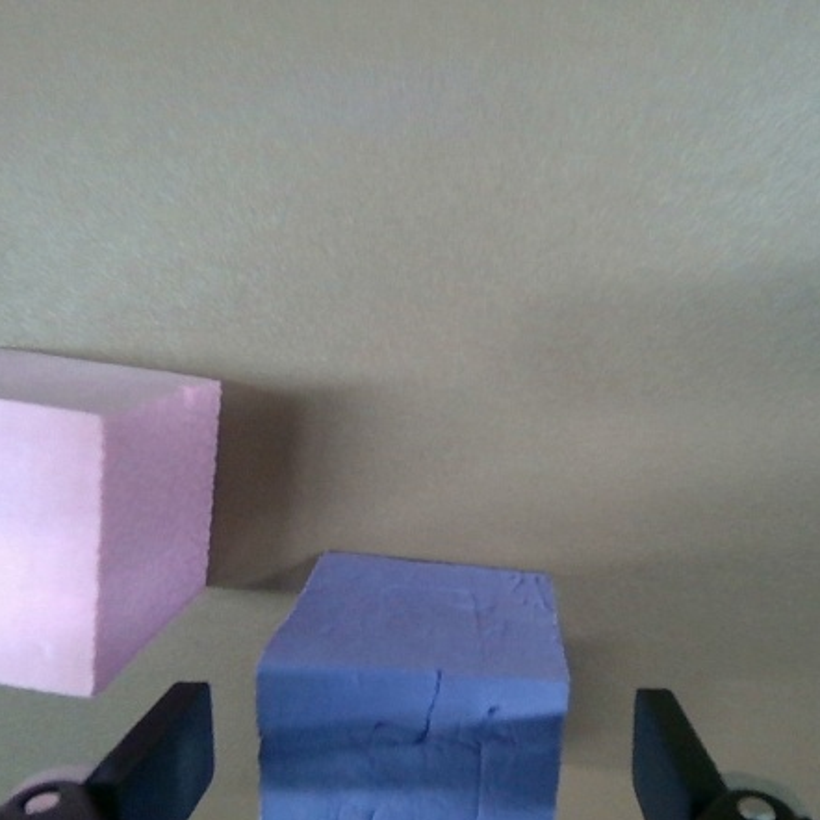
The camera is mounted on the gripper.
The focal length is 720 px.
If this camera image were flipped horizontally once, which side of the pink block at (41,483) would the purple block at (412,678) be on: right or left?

left

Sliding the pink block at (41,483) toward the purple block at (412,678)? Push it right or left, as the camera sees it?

right

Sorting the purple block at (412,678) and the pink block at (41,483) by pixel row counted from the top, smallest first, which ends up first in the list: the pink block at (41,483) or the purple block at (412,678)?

the pink block

